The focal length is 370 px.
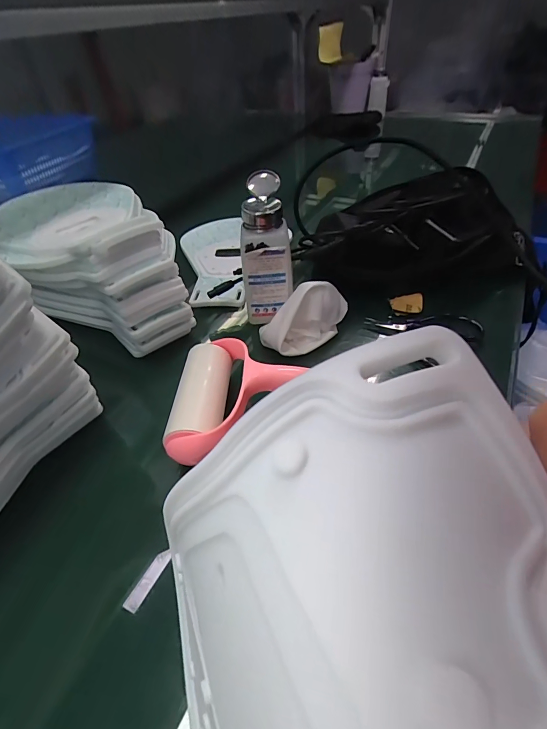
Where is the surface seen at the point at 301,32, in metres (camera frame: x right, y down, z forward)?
(0.077, -0.919, 1.034)

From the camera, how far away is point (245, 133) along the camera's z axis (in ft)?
4.028

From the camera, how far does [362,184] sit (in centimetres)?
131.1

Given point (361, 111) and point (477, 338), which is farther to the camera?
point (361, 111)

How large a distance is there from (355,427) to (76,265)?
1.198 ft

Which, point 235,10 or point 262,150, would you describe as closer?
point 235,10

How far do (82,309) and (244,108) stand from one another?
3.357ft

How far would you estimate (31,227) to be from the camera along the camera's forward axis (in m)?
0.422

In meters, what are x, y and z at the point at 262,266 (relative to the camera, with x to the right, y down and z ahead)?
(-0.011, -0.100, 0.378)

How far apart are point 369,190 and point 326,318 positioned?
118.0 centimetres

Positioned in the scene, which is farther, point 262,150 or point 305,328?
point 262,150

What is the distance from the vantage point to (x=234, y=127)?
4.113 ft

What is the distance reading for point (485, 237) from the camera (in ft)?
1.407

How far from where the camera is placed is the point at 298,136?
1.056 m

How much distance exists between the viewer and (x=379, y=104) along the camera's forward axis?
1.168 m

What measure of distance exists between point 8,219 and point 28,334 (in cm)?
27.1

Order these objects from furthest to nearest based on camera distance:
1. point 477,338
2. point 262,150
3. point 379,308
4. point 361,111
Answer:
point 262,150
point 361,111
point 379,308
point 477,338

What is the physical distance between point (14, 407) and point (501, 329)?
1.522 ft

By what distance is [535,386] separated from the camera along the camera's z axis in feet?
1.917

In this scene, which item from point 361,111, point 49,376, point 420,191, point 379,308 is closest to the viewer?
point 49,376

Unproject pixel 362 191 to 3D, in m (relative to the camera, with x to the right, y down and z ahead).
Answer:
(0.326, -0.632, 1.363)

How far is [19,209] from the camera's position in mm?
445

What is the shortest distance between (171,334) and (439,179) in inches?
15.37
